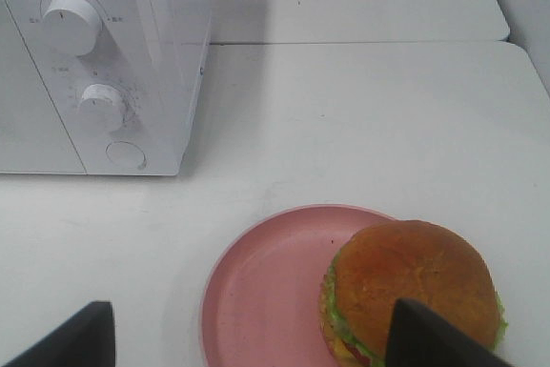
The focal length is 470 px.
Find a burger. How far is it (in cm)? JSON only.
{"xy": [412, 287], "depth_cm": 28.6}
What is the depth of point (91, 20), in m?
0.328
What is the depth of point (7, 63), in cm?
37.5
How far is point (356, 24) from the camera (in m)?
0.638
